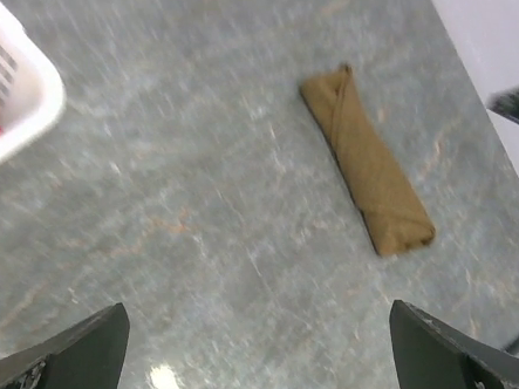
Q: how far left or right do the fingers have to go to be in line with the white basket @ (28, 96)
A: 16.6 cm to the left
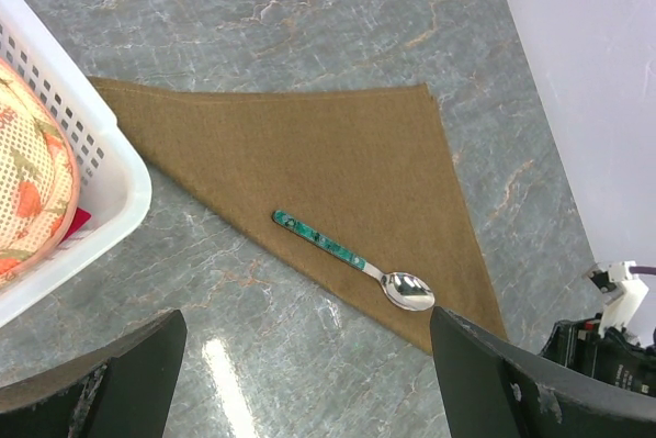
Q: how far left or right do the fingers have to go to be in line with the napkin @ (327, 165)
A: 2.0 cm to the right
